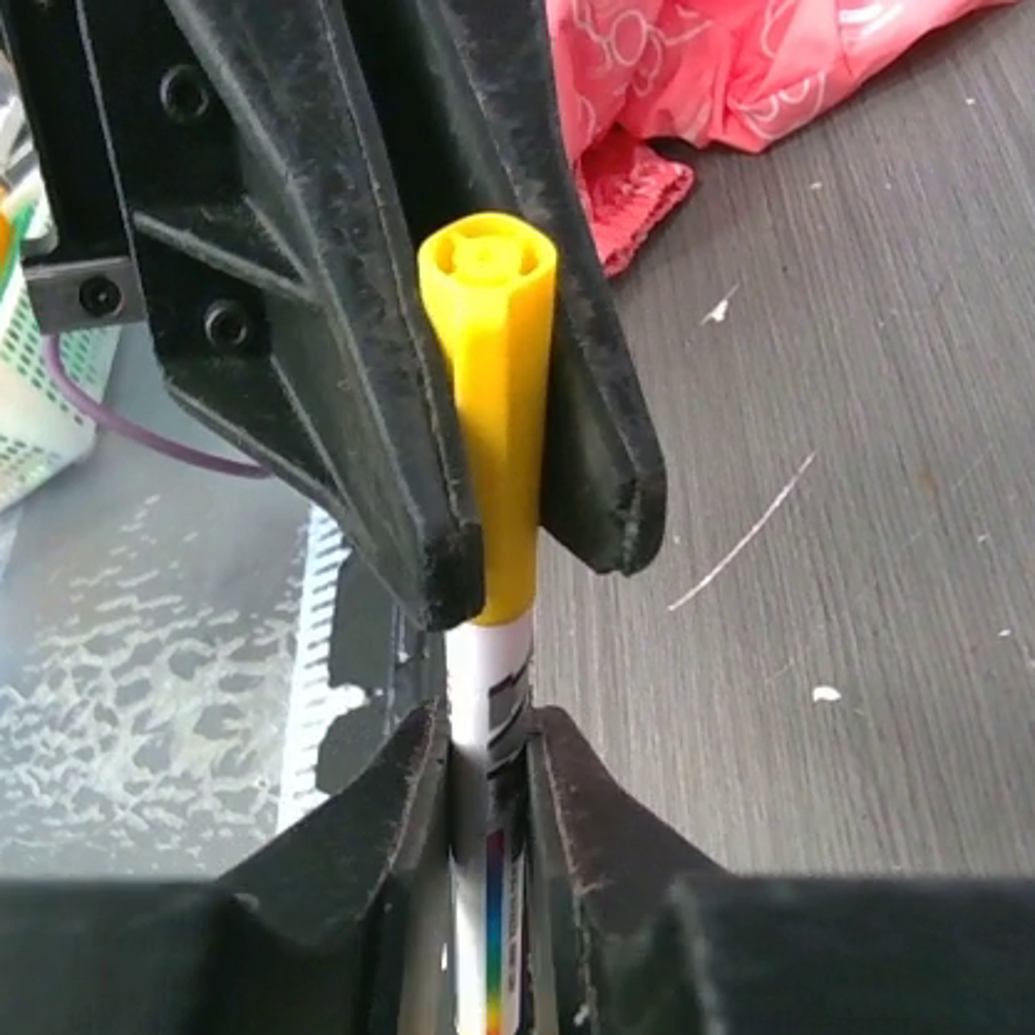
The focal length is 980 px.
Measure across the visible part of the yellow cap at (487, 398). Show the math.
Physical size ≈ 4.3 cm
Edge pixels: (487, 214), (487, 624)
Size in pixels = 624 − 214 = 410 px
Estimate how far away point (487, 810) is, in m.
0.126
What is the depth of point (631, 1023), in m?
0.049
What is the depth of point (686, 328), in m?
0.434
